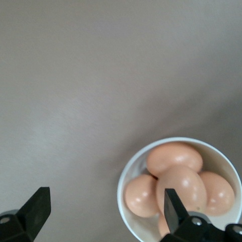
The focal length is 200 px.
[request] I wonder if pixel (x=53, y=73) is further away from the camera than the bowl at pixel (x=222, y=168). Answer yes or no.
[reply] Yes
[request] What distance is pixel (x=223, y=220) from the camera at? In metres, please. Leave out the unit.
[reply] 0.193
[request] Could you estimate how far pixel (x=57, y=33) is from the camera? In metres, please. Leave out the unit.
[reply] 0.238
[request] Tell me which of pixel (x=150, y=132) and pixel (x=152, y=195) sits nearer to the lens.
[reply] pixel (x=152, y=195)
[request] I'd like to know the distance between pixel (x=57, y=33) and the bowl at pixel (x=222, y=168). In metres, please. Leave out the unit.
[reply] 0.242
[request] Not the pixel distance, the real one: how far is pixel (x=64, y=89) from pixel (x=150, y=132)? In metres, please. Leave out the unit.
[reply] 0.118
[request] Estimate how far from the lens pixel (x=239, y=146) is. In metres, please. Leave out the unit.
[reply] 0.224
